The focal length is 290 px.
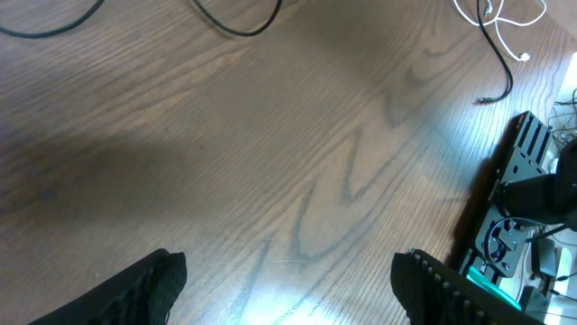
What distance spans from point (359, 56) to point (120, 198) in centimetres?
37.3

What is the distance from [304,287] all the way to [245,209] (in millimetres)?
105

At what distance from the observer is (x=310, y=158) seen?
36.7 cm

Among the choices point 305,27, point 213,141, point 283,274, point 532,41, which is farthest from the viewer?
point 532,41

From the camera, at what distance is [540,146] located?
48.4cm

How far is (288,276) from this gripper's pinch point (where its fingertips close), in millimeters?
237

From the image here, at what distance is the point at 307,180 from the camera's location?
0.357 m

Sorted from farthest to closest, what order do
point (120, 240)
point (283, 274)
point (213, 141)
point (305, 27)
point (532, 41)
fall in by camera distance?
1. point (532, 41)
2. point (305, 27)
3. point (213, 141)
4. point (283, 274)
5. point (120, 240)

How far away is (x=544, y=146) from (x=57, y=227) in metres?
0.682

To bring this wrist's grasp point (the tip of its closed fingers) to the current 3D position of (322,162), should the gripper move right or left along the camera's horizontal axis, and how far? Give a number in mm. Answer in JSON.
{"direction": "right", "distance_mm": 41}

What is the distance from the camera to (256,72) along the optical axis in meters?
0.382

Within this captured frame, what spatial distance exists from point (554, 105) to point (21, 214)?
840 millimetres

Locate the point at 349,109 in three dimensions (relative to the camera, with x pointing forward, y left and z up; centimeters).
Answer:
(41.0, -8.2, 7.4)

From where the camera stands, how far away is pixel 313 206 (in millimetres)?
349

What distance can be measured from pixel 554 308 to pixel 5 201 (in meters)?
2.123

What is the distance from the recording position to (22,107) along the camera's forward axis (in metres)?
0.285

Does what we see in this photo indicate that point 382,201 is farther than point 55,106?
Yes

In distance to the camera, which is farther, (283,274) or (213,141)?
(213,141)

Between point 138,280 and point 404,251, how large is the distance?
35.6 centimetres

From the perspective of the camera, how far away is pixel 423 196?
0.404m

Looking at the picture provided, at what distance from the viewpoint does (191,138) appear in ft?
1.078

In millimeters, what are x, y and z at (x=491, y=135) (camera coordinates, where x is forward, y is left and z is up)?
(488, -338, 45)

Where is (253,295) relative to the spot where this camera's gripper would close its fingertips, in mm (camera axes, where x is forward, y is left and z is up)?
(203, 37, -102)

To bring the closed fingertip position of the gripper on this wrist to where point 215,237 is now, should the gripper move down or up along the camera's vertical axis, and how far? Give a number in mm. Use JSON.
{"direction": "down", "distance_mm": 44}

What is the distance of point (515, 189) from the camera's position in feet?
1.293

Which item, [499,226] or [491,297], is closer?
[491,297]

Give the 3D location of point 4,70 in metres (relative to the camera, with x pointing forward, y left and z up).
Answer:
(0.291, 0.286, 0.092)
